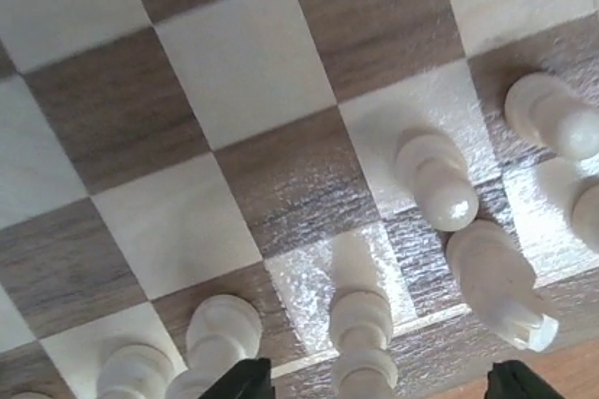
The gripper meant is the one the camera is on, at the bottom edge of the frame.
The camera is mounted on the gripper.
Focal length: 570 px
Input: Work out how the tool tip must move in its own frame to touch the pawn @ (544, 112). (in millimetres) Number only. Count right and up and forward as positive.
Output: 33, 38, 39
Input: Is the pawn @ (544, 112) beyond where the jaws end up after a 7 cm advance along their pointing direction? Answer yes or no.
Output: No.
